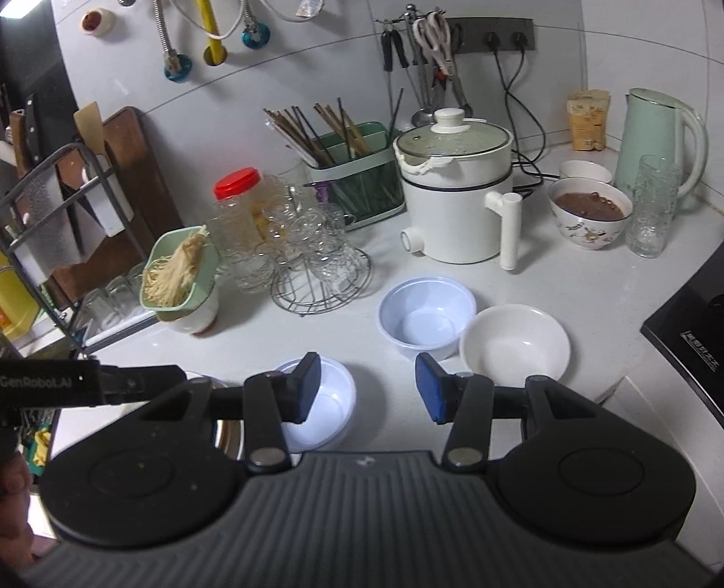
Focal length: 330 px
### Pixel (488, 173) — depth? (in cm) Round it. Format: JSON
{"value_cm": 40}

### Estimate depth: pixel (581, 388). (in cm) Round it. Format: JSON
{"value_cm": 30}

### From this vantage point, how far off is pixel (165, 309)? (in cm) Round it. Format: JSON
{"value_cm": 43}

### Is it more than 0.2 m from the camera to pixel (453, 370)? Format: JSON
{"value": true}

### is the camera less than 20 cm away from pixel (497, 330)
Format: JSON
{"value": false}

